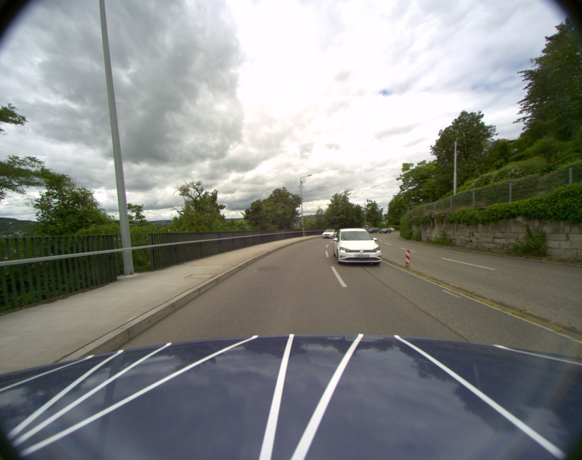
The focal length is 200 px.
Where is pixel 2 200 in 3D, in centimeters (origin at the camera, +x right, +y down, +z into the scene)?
(-1162, -128, 819)

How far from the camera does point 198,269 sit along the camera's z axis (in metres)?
8.06

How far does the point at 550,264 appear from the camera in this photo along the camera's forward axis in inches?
331

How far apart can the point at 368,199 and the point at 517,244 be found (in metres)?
69.0

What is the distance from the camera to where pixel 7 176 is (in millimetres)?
6661

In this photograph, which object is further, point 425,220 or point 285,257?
point 425,220

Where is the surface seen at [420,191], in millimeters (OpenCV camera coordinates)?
(23891, -7550, 38079)

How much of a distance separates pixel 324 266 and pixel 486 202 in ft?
37.0

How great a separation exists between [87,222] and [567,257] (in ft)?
59.9

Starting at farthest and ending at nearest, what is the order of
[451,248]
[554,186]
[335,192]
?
[335,192] → [451,248] → [554,186]

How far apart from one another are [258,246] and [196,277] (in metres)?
11.4

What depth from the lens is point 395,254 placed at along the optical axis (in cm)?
1340

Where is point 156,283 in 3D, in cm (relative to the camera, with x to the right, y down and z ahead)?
(-400, 151, 603)

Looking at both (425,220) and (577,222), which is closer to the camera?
(577,222)

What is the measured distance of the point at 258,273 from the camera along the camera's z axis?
8036mm

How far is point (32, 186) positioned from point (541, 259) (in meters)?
21.0

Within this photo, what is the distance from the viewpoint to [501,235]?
10999 mm

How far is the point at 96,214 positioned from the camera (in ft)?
26.0

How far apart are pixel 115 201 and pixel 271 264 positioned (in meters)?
6.14

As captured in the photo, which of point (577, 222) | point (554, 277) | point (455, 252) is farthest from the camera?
point (455, 252)

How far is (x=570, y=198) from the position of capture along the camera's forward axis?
7631 mm

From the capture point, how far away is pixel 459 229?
47.6ft
